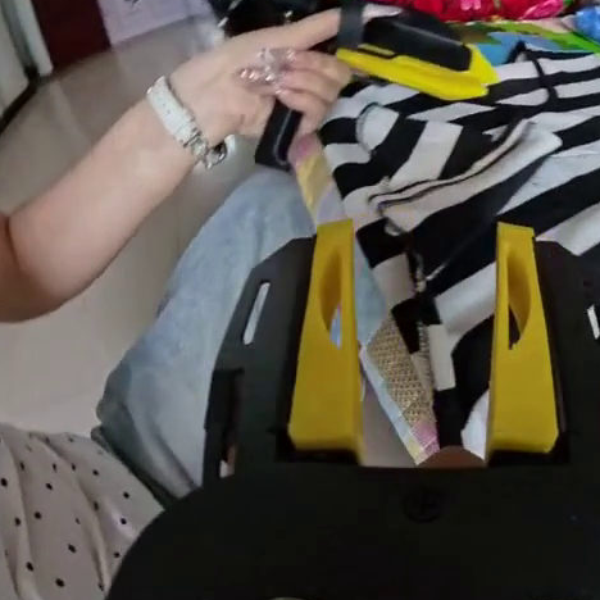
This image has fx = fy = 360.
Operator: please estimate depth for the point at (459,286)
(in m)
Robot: 0.24 m
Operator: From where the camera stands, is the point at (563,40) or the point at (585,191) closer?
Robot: the point at (585,191)
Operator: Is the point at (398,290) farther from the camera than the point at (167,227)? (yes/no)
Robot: no
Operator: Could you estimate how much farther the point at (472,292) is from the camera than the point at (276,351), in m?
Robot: 0.14 m
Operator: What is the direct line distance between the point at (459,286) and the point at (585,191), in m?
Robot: 0.17 m
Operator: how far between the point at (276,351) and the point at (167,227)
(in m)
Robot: 1.52 m
